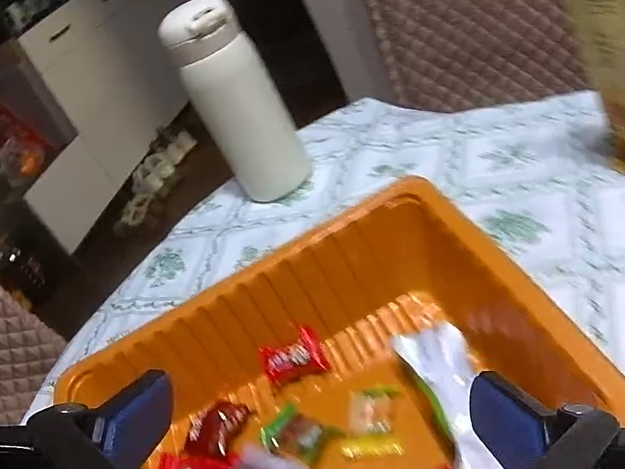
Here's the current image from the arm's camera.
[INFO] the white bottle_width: 67 mm
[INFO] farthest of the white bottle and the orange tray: The white bottle
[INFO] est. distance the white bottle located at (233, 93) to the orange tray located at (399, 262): 203 mm
